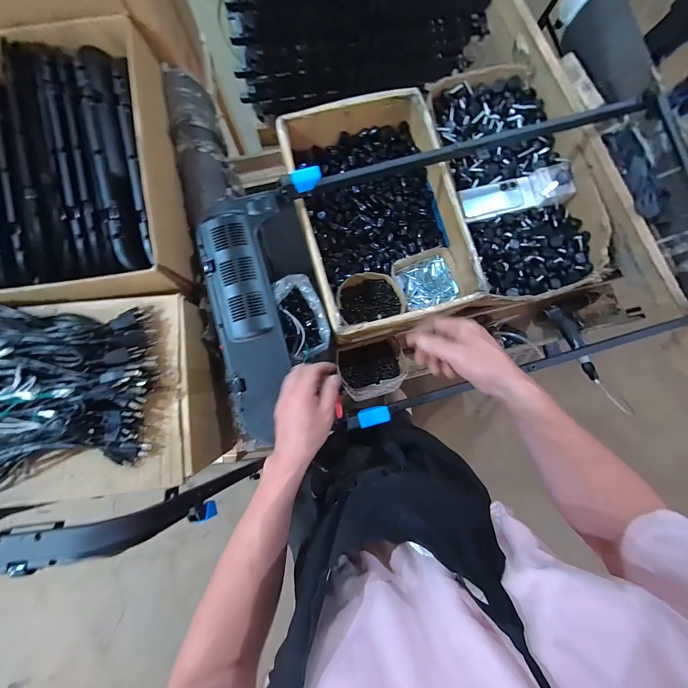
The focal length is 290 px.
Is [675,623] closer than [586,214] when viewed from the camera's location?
Yes

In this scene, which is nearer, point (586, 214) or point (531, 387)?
point (531, 387)

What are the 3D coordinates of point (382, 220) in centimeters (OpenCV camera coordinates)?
(10.2, -33.0, 78.7)

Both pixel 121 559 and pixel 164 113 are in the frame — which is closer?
pixel 164 113

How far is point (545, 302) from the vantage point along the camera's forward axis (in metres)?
0.882

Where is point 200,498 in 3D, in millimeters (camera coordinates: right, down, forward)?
(-278, 300, 570)

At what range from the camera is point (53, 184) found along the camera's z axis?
1.735 feet

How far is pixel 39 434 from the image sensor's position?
0.472 meters

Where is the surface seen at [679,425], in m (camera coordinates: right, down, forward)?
(1.184, 0.287, 1.038)

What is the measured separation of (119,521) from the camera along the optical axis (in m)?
0.422

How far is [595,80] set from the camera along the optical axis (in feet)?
2.493

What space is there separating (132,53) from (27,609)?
211.9 cm

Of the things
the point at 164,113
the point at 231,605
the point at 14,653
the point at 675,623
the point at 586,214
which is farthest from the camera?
the point at 14,653

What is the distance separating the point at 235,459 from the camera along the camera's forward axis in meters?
0.786

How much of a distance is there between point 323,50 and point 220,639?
204.6 centimetres

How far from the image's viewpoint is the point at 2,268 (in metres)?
0.553

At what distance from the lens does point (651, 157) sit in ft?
2.298

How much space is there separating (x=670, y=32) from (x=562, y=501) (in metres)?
2.113

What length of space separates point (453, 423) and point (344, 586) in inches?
50.17

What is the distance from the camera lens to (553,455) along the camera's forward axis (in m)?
0.371

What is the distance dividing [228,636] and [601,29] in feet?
4.718

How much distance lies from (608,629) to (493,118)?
3.361ft

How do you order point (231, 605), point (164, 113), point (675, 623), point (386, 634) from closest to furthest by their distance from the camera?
point (675, 623), point (386, 634), point (231, 605), point (164, 113)
